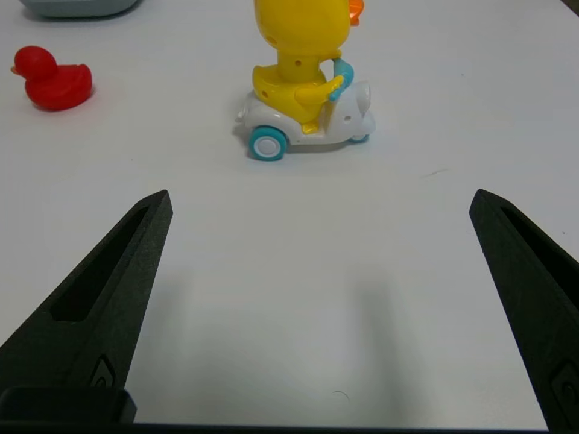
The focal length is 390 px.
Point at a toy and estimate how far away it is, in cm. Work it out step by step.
Pixel: (58, 83)
Opposite edges: (40, 107), (57, 64)
Size in the image = sqrt((57 - 40)^2 + (107 - 64)^2) = 46 px
Actual size: about 3.6 cm
Distance = focal length * actual size / size in the image = 390 * 3.6 / 46 = 30.5 cm
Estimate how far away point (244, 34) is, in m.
0.39
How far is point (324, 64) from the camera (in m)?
0.27
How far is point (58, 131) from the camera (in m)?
0.29
